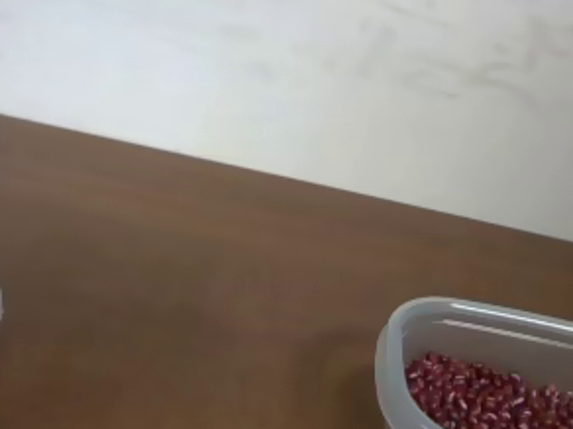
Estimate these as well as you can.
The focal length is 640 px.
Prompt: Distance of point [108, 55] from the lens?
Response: About 605 millimeters from the camera.

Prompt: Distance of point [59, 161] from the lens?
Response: About 572 millimeters from the camera.

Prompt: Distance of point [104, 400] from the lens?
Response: About 327 millimeters from the camera.

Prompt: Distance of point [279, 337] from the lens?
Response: About 401 millimeters from the camera.

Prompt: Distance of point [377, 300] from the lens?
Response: About 461 millimeters from the camera.

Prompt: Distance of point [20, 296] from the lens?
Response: About 392 millimeters from the camera.

